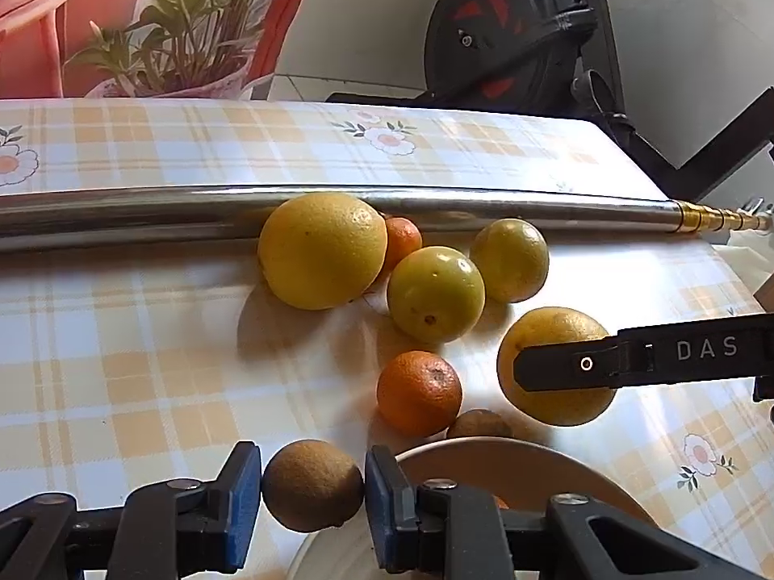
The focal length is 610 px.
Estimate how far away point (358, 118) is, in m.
0.446
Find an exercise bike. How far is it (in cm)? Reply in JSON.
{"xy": [520, 28], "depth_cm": 109.1}
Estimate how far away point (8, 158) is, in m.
0.308
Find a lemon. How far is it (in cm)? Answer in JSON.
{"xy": [511, 254], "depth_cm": 31.5}
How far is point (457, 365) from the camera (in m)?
0.298
